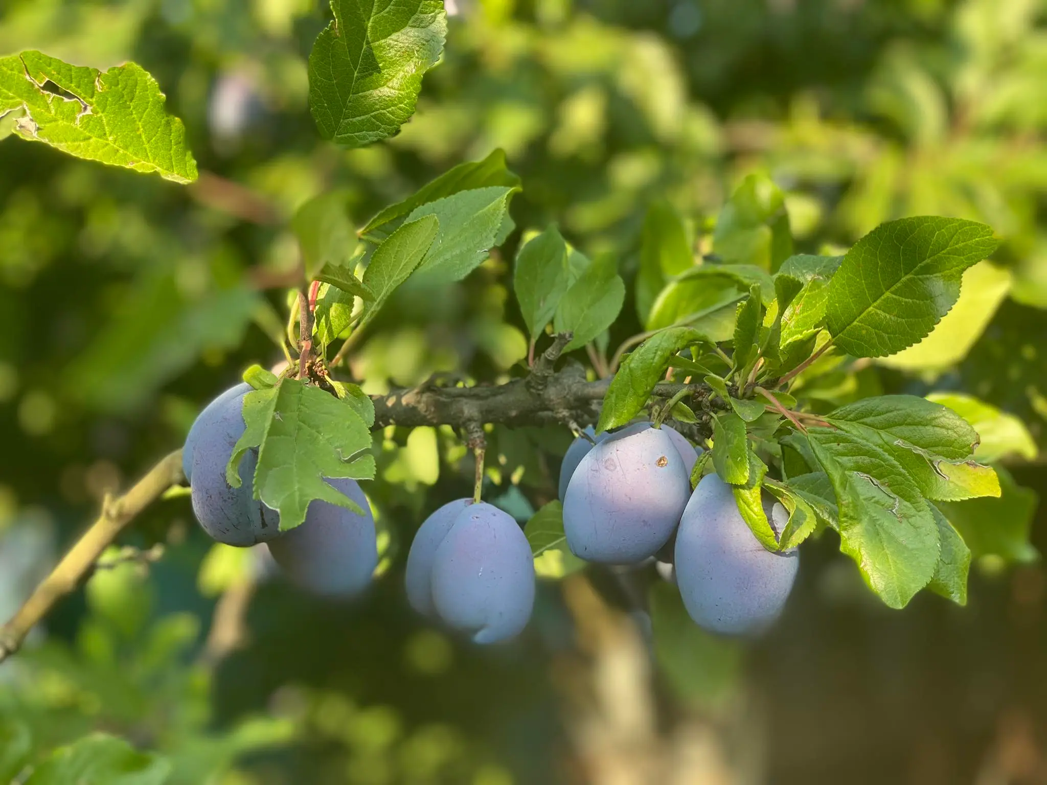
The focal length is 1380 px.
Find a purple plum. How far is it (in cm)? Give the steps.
Pixel: (731, 562)
Endpoints: (704, 478), (752, 631)
Span in the image = √((752 - 704)² + (631 - 478)²) = 160 px
True span ≈ 4.5 cm
Depth = focal length × true span / span in the image = 1380 × 4.5 / 160 = 38.8 cm
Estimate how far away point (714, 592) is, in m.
0.386
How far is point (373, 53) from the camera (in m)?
0.385
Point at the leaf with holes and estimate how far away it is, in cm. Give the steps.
Pixel: (302, 447)
Endpoints: (233, 487), (369, 400)
Span in the image = √((369 - 233)² + (487 - 400)²) = 161 px
True span ≈ 4.2 cm
Depth = focal length × true span / span in the image = 1380 × 4.2 / 161 = 36.0 cm
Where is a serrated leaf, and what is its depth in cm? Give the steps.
Pixel: (922, 444)
Endpoints: (850, 404), (999, 492)
Span in the image = √((999 - 850)² + (492 - 404)²) = 173 px
True span ≈ 4.8 cm
Depth = focal length × true span / span in the image = 1380 × 4.8 / 173 = 38.3 cm
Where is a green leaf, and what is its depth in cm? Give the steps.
Pixel: (879, 515)
Endpoints: (835, 429), (916, 591)
Span in the image = √((916 - 835)² + (591 - 429)²) = 181 px
True span ≈ 4.8 cm
Depth = focal length × true span / span in the image = 1380 × 4.8 / 181 = 36.6 cm
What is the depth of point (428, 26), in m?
0.383
